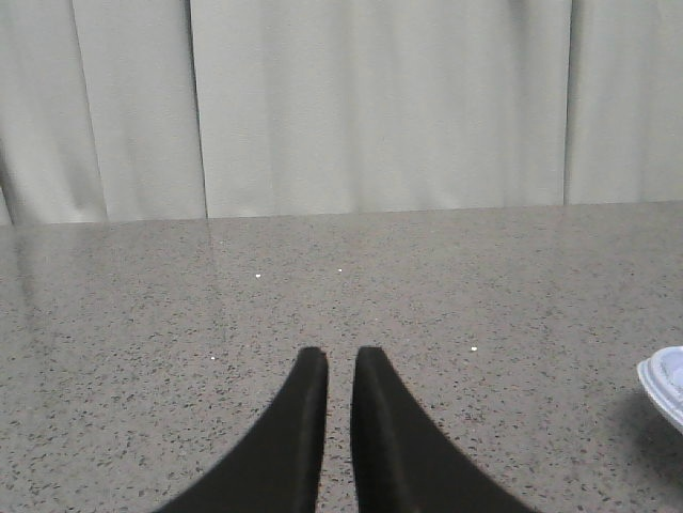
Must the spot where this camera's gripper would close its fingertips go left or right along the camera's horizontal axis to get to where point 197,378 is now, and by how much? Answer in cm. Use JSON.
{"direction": "left", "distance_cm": 8.4}

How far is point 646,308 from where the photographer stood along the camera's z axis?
37.1cm

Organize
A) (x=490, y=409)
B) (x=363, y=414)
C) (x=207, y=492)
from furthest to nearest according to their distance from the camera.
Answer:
1. (x=490, y=409)
2. (x=363, y=414)
3. (x=207, y=492)

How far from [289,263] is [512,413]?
256mm

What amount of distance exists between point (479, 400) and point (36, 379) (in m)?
0.26

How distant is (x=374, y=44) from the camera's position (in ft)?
1.91

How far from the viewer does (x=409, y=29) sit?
573 millimetres

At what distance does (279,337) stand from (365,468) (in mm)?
267

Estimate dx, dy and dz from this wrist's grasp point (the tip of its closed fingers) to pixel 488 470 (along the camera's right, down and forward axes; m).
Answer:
(0.064, 0.070, 0.116)

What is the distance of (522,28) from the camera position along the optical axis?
0.57 meters

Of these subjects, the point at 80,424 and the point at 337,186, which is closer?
the point at 80,424

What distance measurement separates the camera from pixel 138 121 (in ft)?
1.88

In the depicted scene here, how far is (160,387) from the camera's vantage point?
30.2cm

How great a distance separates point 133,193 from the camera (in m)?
0.60

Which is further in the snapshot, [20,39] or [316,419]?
[20,39]

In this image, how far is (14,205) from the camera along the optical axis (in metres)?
0.61

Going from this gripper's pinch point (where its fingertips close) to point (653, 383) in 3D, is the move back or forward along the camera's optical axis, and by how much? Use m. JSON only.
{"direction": "forward", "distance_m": 0.114}

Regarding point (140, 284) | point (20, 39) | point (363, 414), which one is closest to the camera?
point (363, 414)

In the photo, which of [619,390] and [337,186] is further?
[337,186]

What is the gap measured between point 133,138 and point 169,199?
0.08 meters

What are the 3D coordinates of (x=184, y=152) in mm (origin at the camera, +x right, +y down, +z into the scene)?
(-176, -92, 588)

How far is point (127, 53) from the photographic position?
0.55 m

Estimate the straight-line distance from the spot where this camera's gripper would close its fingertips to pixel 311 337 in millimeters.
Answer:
237

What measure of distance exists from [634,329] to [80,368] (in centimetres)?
35.1

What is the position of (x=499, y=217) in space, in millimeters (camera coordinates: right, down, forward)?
(175, -19, 585)

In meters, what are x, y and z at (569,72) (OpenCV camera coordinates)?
(0.251, -0.180, 0.587)

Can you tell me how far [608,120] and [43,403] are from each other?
599 mm
